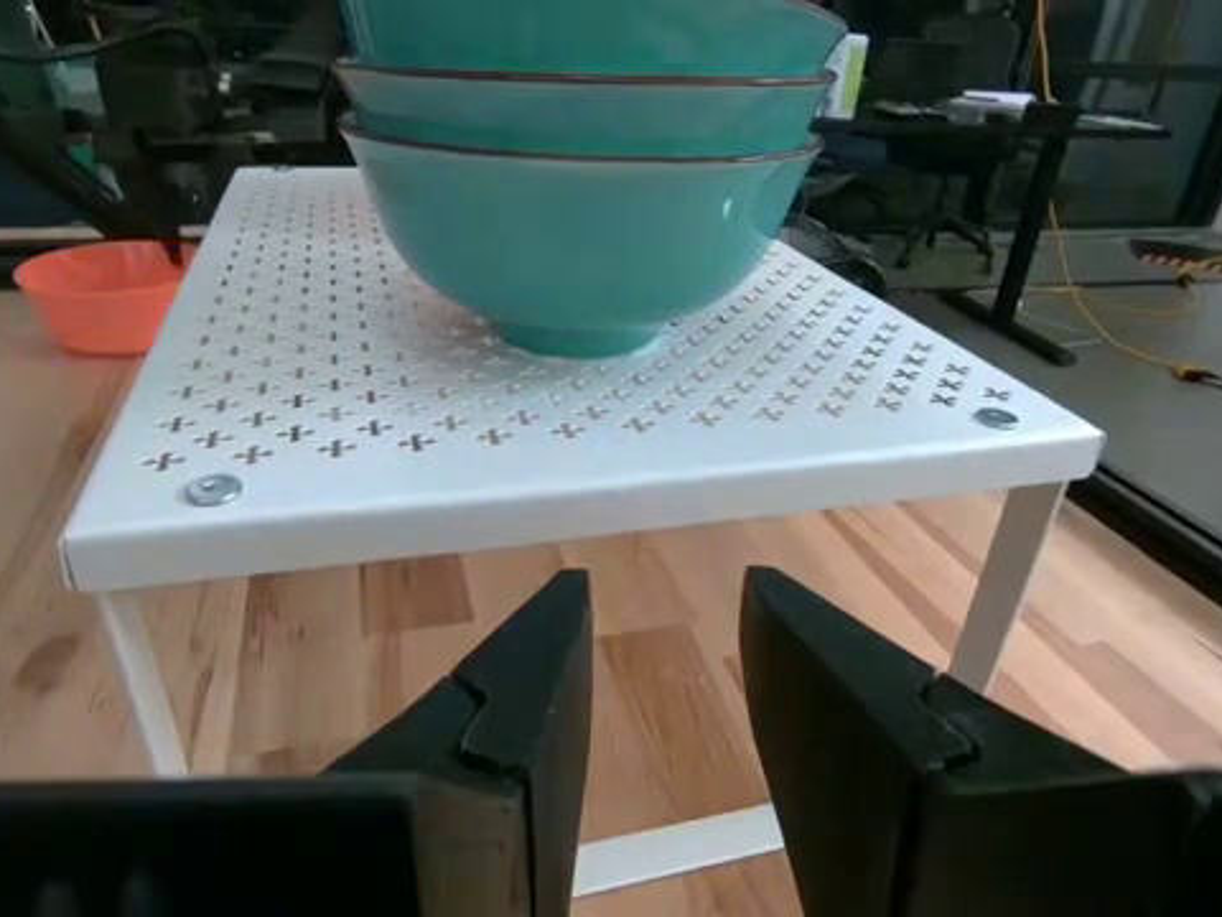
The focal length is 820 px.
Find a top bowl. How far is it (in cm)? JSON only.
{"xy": [533, 36], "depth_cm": 15.3}
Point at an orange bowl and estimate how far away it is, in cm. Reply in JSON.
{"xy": [90, 322], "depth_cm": 51.5}
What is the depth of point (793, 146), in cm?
18.2
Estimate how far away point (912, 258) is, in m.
3.56
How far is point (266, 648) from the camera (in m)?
0.31
